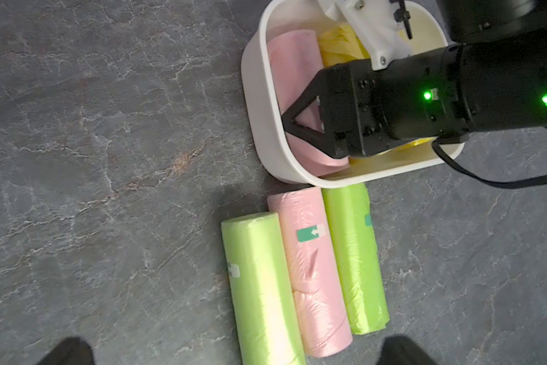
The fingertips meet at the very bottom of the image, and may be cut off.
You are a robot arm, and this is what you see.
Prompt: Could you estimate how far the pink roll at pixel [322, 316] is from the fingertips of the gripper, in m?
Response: 0.225 metres

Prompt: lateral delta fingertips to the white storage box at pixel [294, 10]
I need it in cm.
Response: Right: 5.8 centimetres

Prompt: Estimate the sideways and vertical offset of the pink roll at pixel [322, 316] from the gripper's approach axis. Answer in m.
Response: Right: 0.077 metres, down: 0.155 metres

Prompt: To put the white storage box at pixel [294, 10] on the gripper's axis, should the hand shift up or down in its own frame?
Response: Up

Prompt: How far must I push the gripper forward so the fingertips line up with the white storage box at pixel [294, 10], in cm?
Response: 27.4 centimetres

